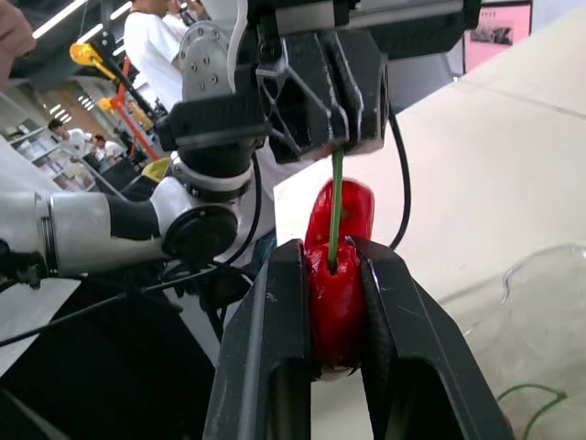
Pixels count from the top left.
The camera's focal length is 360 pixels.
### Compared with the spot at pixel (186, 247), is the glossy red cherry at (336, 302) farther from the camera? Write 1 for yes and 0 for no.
0

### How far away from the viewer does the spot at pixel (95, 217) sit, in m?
0.282 m

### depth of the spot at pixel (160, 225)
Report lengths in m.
0.299 m

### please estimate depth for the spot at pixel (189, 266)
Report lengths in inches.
12.6 in

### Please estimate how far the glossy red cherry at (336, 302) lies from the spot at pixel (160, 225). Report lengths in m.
0.257 m

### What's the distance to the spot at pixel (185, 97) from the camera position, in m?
0.240 m

